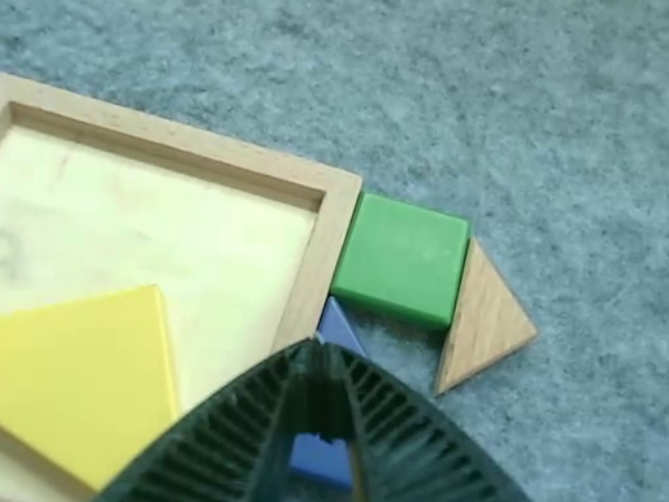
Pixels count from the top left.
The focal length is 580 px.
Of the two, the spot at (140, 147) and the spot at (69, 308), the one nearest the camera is the spot at (69, 308).
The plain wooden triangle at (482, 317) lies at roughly 16.5 centimetres from the camera.
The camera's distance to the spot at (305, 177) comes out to 18.2 centimetres.
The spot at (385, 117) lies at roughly 20.4 centimetres from the camera.
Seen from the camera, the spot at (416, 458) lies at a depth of 9.1 centimetres.
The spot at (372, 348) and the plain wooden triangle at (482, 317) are 3.3 centimetres apart.
